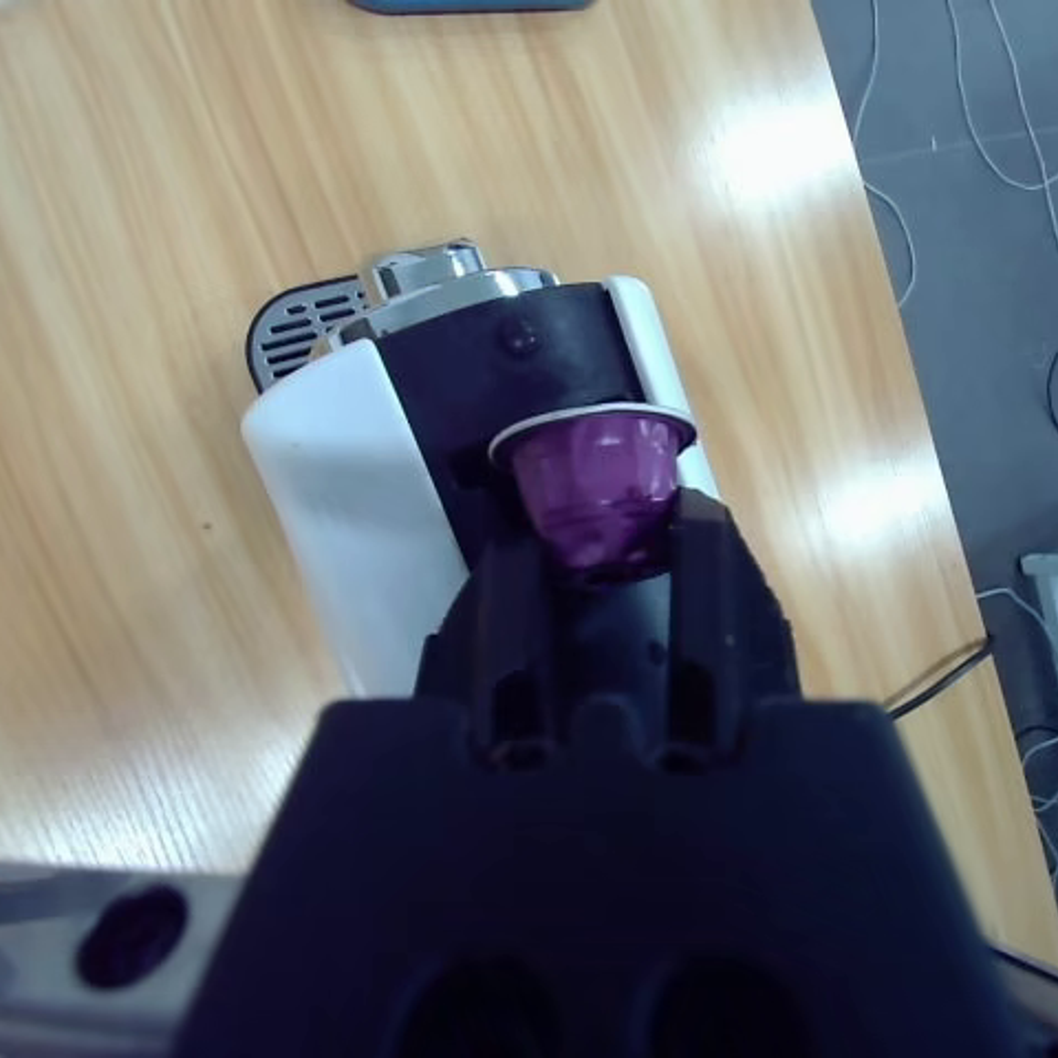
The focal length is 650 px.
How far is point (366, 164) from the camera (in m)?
0.318
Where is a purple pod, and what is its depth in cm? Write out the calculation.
Position in the image: (596, 468)
Edge pixels: (559, 564), (602, 406)
Apparent size = √((602 - 559)² + (564 - 406)²) = 164 px
Actual size ≈ 2.8 cm
Distance from the camera = focal length · actual size / apparent size = 650 · 2.8 / 164 = 11.1 cm
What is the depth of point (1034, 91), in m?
1.676
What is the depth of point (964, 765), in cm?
49.2
